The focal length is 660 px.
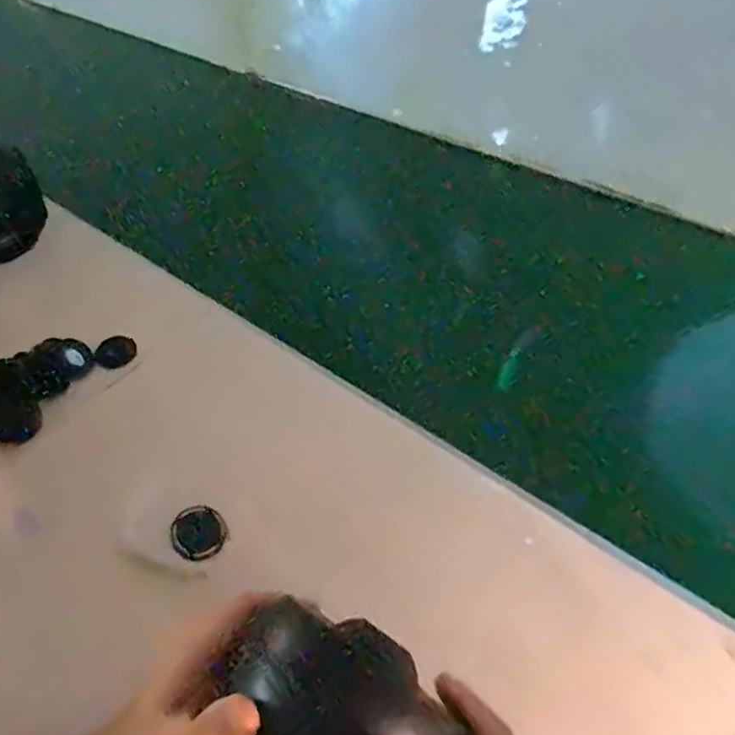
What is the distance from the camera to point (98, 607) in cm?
48.8

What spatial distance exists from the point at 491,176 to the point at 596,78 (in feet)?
0.548

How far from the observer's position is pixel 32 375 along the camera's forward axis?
54.1cm

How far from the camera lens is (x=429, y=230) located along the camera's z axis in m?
0.894

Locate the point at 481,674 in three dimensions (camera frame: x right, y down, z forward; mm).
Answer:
(71, 202, 484)

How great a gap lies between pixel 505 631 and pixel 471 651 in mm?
27

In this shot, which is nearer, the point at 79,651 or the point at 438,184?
the point at 79,651

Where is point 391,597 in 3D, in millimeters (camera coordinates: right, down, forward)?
(13, 167, 518)

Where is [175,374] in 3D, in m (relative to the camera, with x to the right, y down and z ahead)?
(-0.170, 0.005, 0.562)

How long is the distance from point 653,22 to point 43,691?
0.791m

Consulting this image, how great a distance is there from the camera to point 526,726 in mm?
459

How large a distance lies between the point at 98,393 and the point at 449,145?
553 mm

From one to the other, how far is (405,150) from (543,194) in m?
0.187

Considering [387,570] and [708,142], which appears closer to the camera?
[387,570]

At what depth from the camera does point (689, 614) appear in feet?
1.562

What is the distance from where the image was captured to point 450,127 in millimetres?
851

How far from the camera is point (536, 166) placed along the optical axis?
820 mm

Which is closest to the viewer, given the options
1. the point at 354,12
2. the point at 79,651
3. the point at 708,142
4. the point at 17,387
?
the point at 79,651

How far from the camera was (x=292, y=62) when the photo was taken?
90.6 cm

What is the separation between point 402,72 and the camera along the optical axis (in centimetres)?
85.4

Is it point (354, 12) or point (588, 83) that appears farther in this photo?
point (354, 12)

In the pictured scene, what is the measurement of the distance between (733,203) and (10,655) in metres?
0.777

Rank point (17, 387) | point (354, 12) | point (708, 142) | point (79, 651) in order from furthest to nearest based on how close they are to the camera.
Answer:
point (354, 12)
point (708, 142)
point (17, 387)
point (79, 651)
